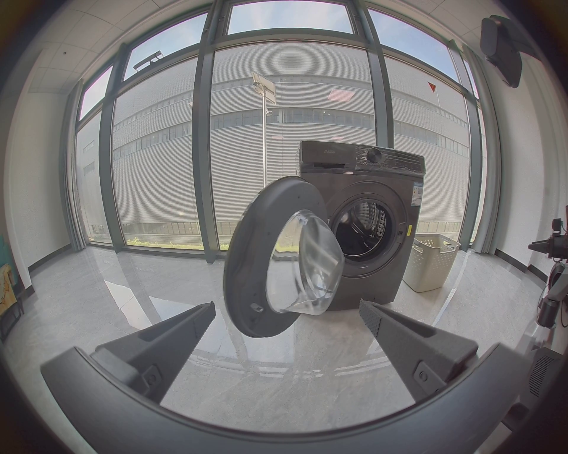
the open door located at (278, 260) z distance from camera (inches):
12
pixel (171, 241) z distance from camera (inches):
55
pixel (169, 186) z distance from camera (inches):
48
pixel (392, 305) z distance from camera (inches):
29
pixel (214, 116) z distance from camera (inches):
41
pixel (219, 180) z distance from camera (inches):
47
